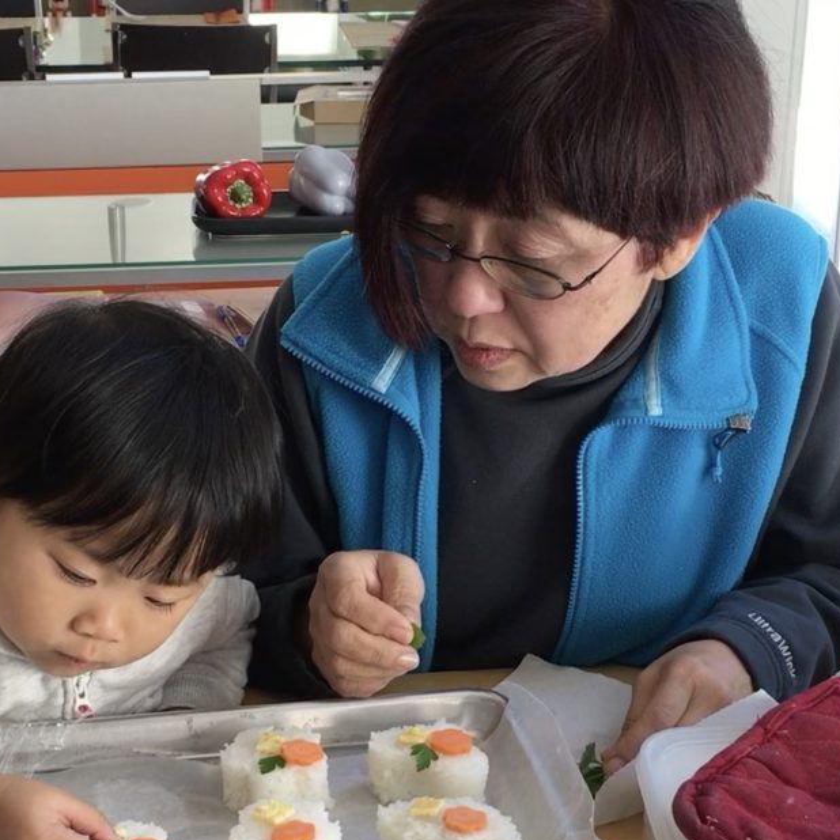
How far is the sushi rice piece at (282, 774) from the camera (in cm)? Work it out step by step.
Endpoints: (220, 769), (328, 769)
True size ≈ 8.2 cm
Size in pixels = 328 - 220 = 108 px
Focal length ≈ 1530 px
Depth = focal length × true size / size in pixels = 1530 × 8.2 / 108 = 116.2 cm
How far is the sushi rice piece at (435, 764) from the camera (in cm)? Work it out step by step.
Endpoints: (367, 766), (488, 761)
True size ≈ 9.2 cm
Size in pixels = √((488 - 367)² + (766 - 761)²) = 121 px
Depth = focal length × true size / size in pixels = 1530 × 9.2 / 121 = 116.3 cm
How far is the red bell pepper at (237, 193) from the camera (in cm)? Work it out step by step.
Endpoints: (194, 189), (271, 189)
True size ≈ 12.8 cm
Size in pixels = 271 - 194 = 77 px
Depth = focal length × true size / size in pixels = 1530 × 12.8 / 77 = 254.3 cm
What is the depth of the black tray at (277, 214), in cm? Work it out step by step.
Endpoints: (192, 218), (351, 214)
True size ≈ 26.5 cm
Size in pixels = √((351 - 192)² + (218 - 214)²) = 159 px
Depth = focal length × true size / size in pixels = 1530 × 26.5 / 159 = 255.0 cm
